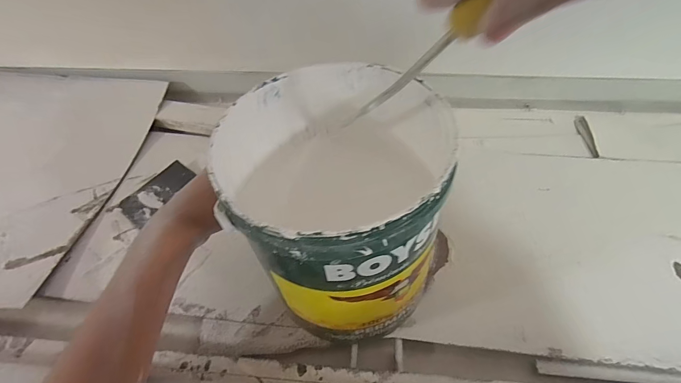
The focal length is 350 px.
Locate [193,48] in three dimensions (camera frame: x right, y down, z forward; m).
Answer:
(-0.317, -0.307, 0.750)

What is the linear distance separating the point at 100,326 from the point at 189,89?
0.459m

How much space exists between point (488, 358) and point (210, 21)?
75.0 cm

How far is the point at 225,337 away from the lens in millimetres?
360

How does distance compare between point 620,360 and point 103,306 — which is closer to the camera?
point 103,306

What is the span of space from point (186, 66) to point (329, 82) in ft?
1.867

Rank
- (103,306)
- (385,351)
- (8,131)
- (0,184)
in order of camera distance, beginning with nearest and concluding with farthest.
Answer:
(103,306)
(385,351)
(0,184)
(8,131)

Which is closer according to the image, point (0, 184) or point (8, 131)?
point (0, 184)

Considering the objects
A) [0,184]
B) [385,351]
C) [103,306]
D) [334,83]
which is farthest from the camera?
[0,184]

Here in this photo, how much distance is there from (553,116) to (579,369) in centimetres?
40.2

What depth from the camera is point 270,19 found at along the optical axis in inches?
26.49

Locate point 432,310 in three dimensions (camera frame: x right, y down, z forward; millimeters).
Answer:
(94, 123, 359)

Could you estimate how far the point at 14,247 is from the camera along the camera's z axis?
0.411 m

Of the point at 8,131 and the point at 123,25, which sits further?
the point at 123,25

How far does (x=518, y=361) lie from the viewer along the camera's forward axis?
1.116ft

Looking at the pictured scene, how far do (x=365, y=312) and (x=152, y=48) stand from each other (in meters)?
0.759

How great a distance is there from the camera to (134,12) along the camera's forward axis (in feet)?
2.435

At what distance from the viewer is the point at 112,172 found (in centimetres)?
57.5

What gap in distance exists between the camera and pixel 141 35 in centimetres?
75.6

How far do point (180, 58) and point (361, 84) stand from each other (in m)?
0.610

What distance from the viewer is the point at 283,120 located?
0.318 meters

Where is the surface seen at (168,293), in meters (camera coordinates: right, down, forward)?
(-0.138, 0.081, 0.279)

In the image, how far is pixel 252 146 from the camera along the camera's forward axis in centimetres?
30.2
